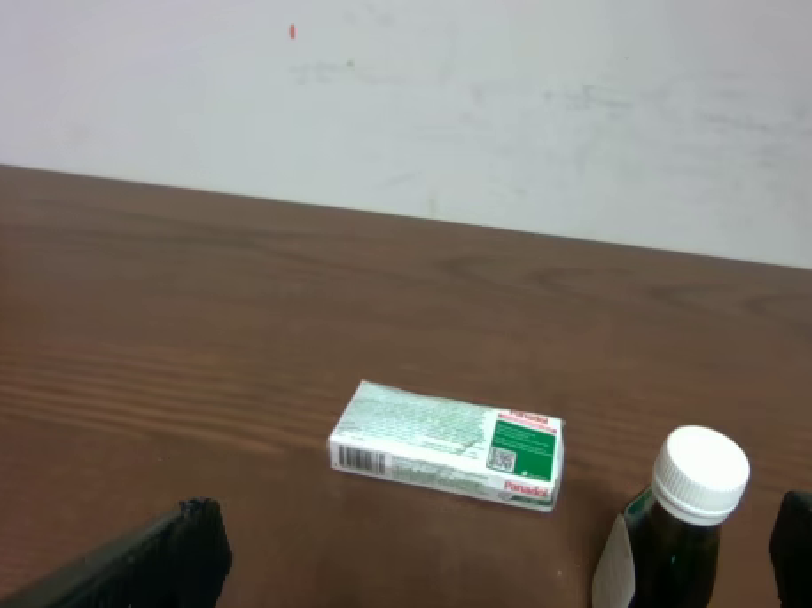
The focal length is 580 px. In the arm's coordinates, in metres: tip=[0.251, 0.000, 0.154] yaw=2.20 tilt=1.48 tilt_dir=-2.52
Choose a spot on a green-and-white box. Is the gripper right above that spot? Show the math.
Green-and-white box: pixel (445, 442)
Spot straight below the gripper: below the image
Gap right in the image ~ -0.003 m
Gap up in the image ~ 0.163 m
Image right, in the arm's axes = (cos(yaw), sin(yaw)) = (cos(2.20), sin(2.20)) = (-0.589, 0.808)
Image up, in the arm's axes = (-sin(yaw), cos(yaw)) = (-0.808, -0.589)
Move = gap right * image right + gap up * image up = -0.003 * (-0.589, 0.808) + 0.163 * (-0.808, -0.589) = (-0.130, -0.098) m
Target = tip + move = (0.251, 0.000) + (-0.130, -0.098) = (0.121, -0.098) m
Distance to move = sqrt((-0.130)**2 + (-0.098)**2) = 0.163 m
Lined up (within 0.02 m)? 0.163 >= 0.02, so no
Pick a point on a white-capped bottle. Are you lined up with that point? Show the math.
White-capped bottle: pixel (669, 543)
Spot straight below the gripper: below the image
Gap right in the image ~ 0.078 m
Gap up in the image ~ 0.070 m
Image right, in the arm's axes = (cos(yaw), sin(yaw)) = (cos(2.20), sin(2.20)) = (-0.589, 0.808)
Image up, in the arm's axes = (-sin(yaw), cos(yaw)) = (-0.808, -0.589)
Move = gap right * image right + gap up * image up = 0.078 * (-0.589, 0.808) + 0.070 * (-0.808, -0.589) = (-0.103, 0.022) m
Target = tip + move = (0.251, 0.000) + (-0.103, 0.022) = (0.148, 0.022) m
Distance to move = sqrt((-0.103)**2 + 0.022**2) = 0.105 m
Lined up (within 0.02 m)? 0.105 >= 0.02, so no
